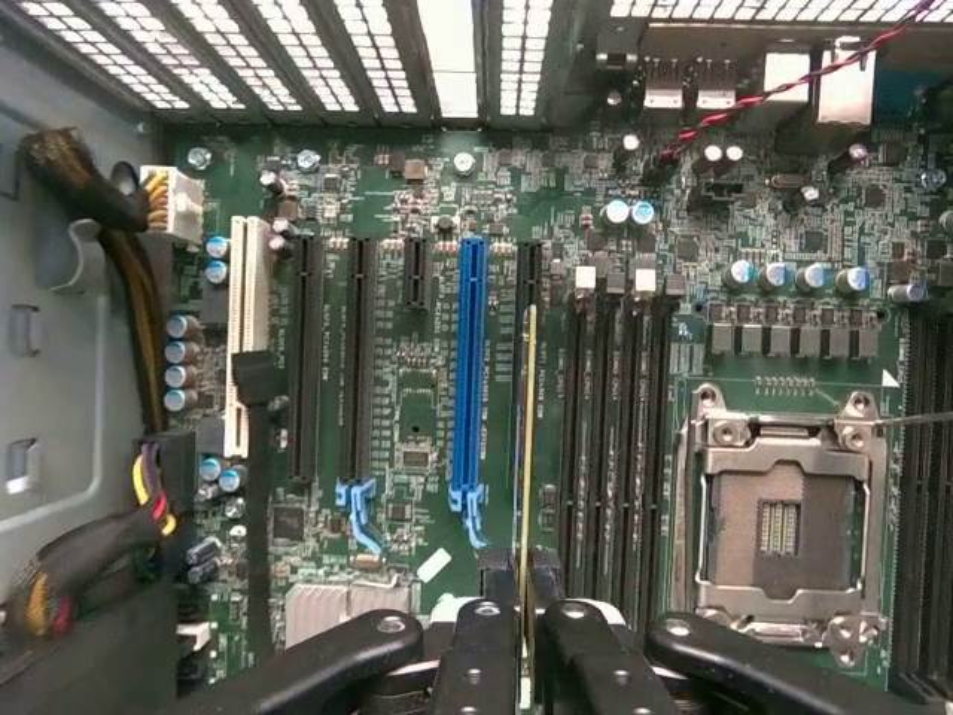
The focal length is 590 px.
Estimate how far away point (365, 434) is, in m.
0.22
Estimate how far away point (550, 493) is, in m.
0.22
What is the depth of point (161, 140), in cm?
22.0
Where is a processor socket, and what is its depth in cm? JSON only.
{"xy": [773, 522], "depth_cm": 21.4}
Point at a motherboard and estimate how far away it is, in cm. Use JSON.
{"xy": [402, 388], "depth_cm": 22.0}
